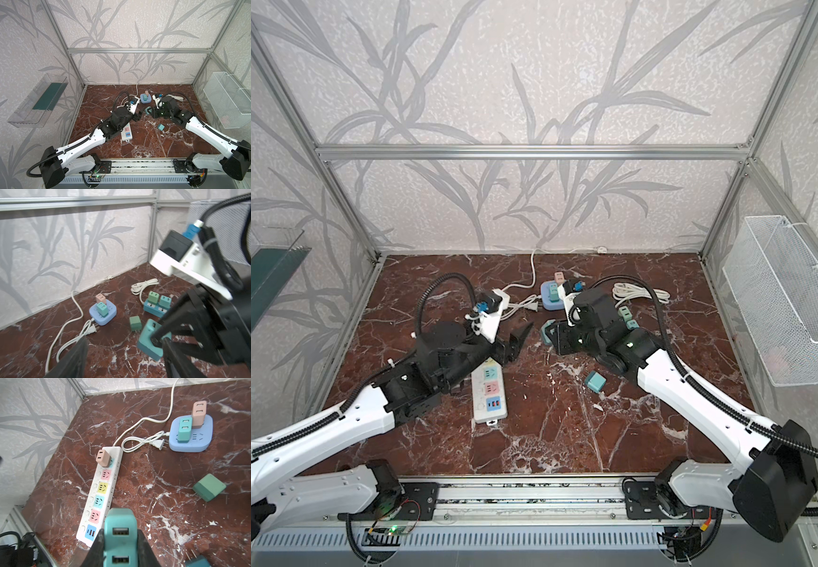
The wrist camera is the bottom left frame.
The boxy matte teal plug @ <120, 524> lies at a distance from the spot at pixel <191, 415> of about 30.8 cm.
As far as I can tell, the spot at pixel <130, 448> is 38.5 cm from the camera.
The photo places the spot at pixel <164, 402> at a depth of 40.5 cm.
